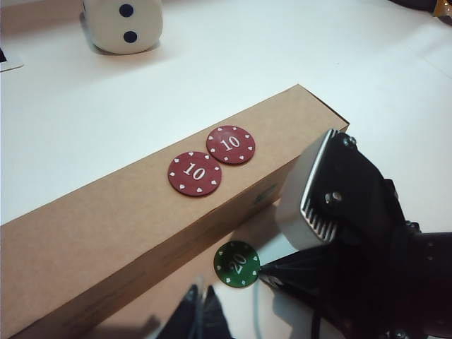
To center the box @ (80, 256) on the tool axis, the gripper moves 7.9 centimeters to the left and 5.5 centimeters down.
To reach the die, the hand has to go left.
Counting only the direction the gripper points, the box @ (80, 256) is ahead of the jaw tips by 7.4 centimeters.
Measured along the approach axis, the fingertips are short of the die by 33.2 centimeters.
